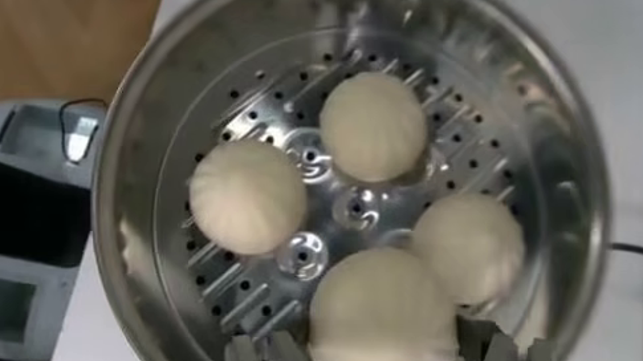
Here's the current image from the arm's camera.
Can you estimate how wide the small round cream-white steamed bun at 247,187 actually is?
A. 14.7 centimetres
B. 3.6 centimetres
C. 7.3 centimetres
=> C
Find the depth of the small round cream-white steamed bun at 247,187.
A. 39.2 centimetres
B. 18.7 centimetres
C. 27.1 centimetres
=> C
